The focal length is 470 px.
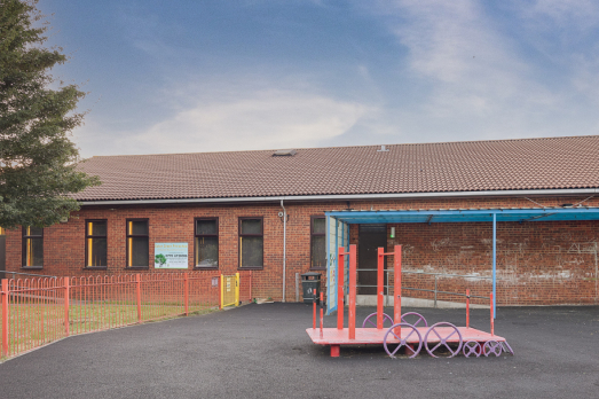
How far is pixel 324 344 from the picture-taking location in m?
7.65

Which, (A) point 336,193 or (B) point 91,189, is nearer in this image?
(A) point 336,193

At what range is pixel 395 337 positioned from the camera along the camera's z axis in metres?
7.45

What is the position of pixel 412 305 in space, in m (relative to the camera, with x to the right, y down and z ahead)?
(3.56, 3.32, 14.22)

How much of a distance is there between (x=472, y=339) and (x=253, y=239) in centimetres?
1037

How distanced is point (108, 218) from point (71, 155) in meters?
4.23

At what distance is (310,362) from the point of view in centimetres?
694

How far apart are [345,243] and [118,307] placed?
7.18 m

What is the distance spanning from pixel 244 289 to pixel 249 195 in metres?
3.14

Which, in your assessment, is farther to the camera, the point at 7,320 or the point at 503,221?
the point at 503,221

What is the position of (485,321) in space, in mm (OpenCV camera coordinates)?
(4503, 2956, 10794)

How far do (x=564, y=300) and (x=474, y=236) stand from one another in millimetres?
3398

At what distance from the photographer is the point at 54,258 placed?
17.9m

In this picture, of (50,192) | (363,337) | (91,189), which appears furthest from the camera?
(91,189)

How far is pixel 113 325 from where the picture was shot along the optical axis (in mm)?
10836

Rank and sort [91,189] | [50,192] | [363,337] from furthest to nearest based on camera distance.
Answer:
[91,189] → [50,192] → [363,337]

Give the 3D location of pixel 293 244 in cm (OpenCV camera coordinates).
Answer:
(-15, 153, 1576)

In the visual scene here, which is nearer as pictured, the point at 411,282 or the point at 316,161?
the point at 411,282

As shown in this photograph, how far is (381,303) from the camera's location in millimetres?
8029

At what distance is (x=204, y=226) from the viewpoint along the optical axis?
1695 cm

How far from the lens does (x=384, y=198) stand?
1525 cm

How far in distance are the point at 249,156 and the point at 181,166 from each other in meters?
3.00

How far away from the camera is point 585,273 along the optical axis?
1363 centimetres
